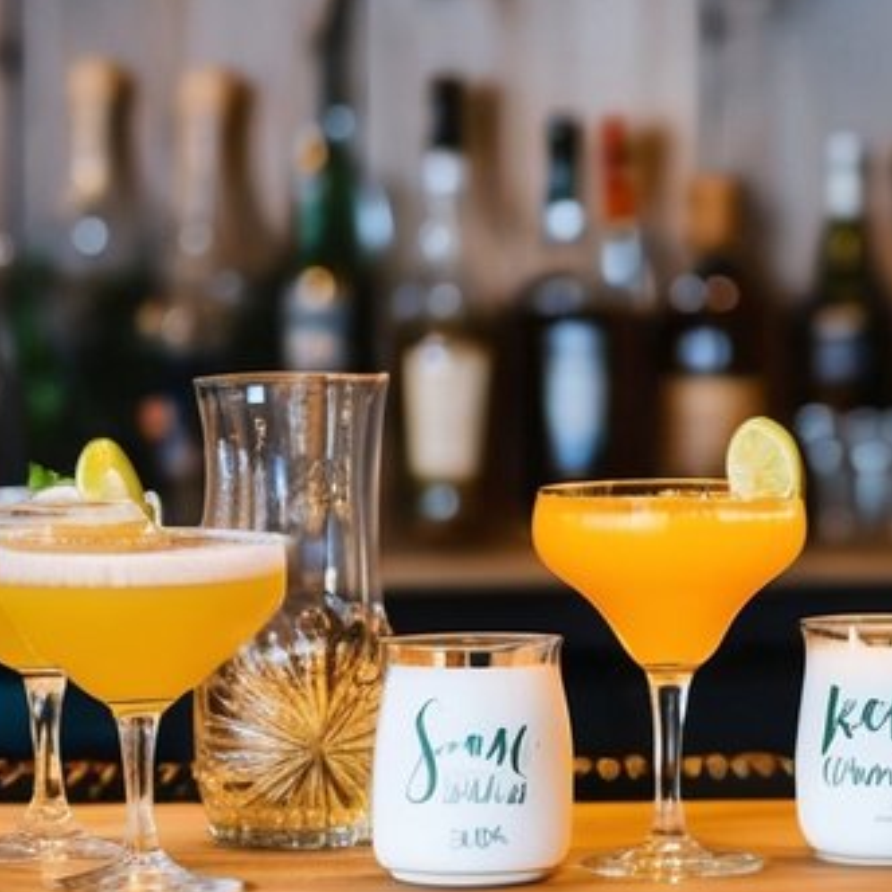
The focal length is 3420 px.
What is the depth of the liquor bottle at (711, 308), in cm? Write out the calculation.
Edges: (713, 174), (711, 477)
True size ≈ 27.9 cm
Size in pixels = √((713 − 711)² + (477 − 174)²) = 303 px
Depth = focal length × true size ÷ size in pixels = 3420 × 27.9 ÷ 303 = 314.9 cm
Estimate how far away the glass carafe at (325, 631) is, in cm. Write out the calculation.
Edges: (292, 373), (289, 851)
True size ≈ 22.6 cm
Size in pixels = √((292 − 289)² + (851 − 373)²) = 478 px
Depth = focal length × true size ÷ size in pixels = 3420 × 22.6 ÷ 478 = 161.7 cm
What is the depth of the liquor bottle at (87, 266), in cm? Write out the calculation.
Edges: (113, 60), (66, 472)
True size ≈ 37.9 cm
Size in pixels = √((113 − 66)² + (472 − 60)²) = 415 px
Depth = focal length × true size ÷ size in pixels = 3420 × 37.9 ÷ 415 = 312.3 cm
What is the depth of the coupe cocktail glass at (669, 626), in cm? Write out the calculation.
Edges: (669, 480), (669, 885)
True size ≈ 18.3 cm
Size in pixels = 885 − 480 = 405 px
Depth = focal length × true size ÷ size in pixels = 3420 × 18.3 ÷ 405 = 154.5 cm
